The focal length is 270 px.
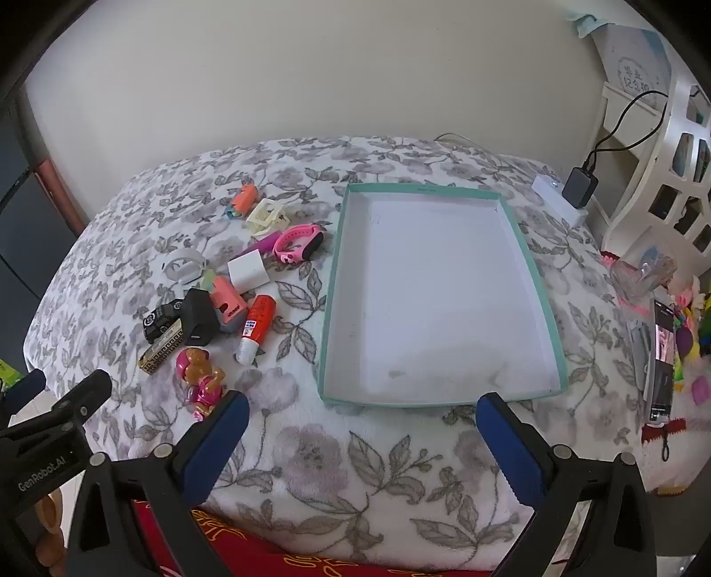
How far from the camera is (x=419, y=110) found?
465 millimetres

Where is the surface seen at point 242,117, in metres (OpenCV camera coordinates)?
(-0.299, -0.500, 0.518)

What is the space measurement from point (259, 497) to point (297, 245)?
29.4 cm

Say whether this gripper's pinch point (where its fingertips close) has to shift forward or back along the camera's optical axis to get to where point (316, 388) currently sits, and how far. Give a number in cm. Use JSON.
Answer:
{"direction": "forward", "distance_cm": 11.6}

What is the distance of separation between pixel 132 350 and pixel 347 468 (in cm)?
31.3

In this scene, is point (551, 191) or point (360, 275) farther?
point (551, 191)

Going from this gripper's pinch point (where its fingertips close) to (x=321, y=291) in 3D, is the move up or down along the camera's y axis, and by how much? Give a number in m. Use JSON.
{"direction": "up", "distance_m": 0.060}

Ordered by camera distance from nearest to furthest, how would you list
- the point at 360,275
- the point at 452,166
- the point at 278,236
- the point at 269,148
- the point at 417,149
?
the point at 360,275 < the point at 278,236 < the point at 452,166 < the point at 417,149 < the point at 269,148

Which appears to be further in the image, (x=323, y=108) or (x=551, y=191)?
(x=323, y=108)

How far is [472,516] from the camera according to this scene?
0.172 meters

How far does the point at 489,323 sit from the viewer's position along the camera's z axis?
266 mm

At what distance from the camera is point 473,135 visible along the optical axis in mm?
481

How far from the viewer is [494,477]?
0.188m

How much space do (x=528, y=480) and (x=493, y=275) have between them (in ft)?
0.909

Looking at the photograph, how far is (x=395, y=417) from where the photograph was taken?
22.7cm

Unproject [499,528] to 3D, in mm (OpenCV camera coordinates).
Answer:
(123, 191, 161)

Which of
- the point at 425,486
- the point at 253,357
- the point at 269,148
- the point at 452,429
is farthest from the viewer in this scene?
the point at 269,148

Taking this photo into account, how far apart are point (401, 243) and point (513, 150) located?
1.483 feet

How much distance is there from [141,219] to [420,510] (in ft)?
2.328

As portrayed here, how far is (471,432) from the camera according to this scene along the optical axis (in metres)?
0.213

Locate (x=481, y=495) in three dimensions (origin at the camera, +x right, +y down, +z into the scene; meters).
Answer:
(0.106, 0.159, 0.181)

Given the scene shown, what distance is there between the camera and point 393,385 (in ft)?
0.791

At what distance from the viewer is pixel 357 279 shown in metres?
0.304

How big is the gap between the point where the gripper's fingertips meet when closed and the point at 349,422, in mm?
115

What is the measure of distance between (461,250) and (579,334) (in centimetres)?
18.6

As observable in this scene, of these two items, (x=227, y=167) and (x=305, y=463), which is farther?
(x=227, y=167)

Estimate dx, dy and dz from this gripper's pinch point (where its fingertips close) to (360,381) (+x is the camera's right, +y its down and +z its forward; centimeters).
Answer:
(-0.1, 2.6, 11.6)
